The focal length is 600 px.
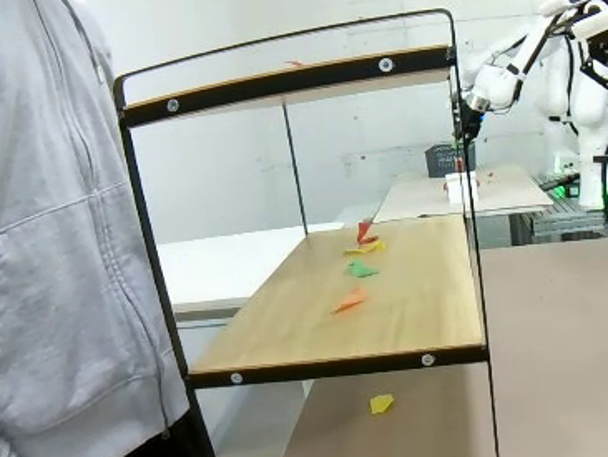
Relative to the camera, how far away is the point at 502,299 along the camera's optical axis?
845 millimetres

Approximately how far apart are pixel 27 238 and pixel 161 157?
194.3 cm

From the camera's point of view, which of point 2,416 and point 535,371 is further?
point 535,371

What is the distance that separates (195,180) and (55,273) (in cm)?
218.3

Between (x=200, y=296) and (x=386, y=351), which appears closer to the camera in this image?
(x=386, y=351)

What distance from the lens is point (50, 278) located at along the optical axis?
20.38 inches

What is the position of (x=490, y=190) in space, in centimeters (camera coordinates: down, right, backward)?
(-14.7, 66.9, -210.7)

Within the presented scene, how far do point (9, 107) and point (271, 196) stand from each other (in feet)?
10.177

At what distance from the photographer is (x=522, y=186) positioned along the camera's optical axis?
205.0cm

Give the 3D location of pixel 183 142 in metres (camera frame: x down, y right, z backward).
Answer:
(-0.378, -0.526, -2.583)

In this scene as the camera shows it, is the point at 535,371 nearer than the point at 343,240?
Yes

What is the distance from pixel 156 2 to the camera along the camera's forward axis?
2.552 metres

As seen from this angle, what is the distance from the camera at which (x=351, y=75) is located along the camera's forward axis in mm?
323

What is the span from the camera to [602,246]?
1.015 m

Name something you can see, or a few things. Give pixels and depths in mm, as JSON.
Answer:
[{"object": "shelf", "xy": [346, 301], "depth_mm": 476}]

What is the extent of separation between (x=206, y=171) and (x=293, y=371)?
2.495m

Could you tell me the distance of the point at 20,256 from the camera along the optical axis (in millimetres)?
494

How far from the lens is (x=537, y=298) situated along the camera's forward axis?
829mm
